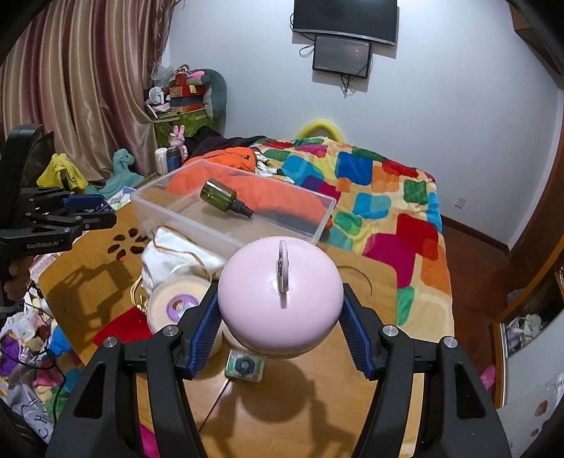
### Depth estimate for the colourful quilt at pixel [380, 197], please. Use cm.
Approximately 66.9 cm.

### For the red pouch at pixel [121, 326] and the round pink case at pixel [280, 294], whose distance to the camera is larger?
The red pouch.

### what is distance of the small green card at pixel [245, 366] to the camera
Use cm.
Approximately 17.1 cm.

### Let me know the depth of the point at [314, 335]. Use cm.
Approximately 8.3 cm.

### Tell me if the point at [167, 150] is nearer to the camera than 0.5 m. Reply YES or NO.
NO.

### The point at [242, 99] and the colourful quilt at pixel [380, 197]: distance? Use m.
Approximately 1.546 m.

